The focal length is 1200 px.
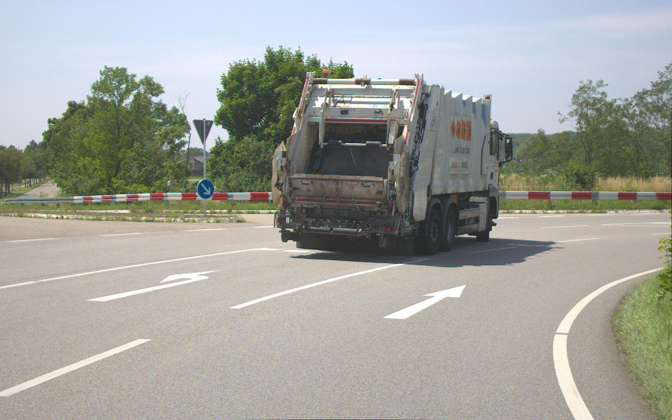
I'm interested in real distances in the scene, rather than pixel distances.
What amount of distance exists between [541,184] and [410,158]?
32.7 meters

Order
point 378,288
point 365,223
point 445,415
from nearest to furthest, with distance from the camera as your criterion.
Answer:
point 445,415
point 378,288
point 365,223

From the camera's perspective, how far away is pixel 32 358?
10.0 metres

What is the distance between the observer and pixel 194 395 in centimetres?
857

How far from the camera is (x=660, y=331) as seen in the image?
11747 mm

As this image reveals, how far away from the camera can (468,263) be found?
892 inches

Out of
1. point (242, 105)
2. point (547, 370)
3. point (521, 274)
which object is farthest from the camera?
point (242, 105)

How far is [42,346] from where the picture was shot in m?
10.6

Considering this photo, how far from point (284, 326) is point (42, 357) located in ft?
10.4

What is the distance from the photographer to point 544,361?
1058 centimetres

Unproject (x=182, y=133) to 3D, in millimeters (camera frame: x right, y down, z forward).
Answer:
(-8546, -4051, 67804)

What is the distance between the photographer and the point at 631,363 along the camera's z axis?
419 inches

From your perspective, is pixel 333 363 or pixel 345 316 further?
pixel 345 316

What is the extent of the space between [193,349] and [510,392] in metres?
3.15

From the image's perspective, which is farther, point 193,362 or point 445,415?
point 193,362

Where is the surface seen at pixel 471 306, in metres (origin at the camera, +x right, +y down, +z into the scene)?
(1.72, 1.25, 14.95)

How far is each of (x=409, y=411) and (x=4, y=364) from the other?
140 inches

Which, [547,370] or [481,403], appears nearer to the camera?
[481,403]

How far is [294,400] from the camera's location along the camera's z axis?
8420 millimetres

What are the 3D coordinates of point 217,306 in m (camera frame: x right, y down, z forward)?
(-1.38, 1.19, 14.20)

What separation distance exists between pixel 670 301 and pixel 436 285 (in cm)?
515

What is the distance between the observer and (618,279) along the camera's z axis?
19.9 meters

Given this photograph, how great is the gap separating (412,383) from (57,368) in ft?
9.38
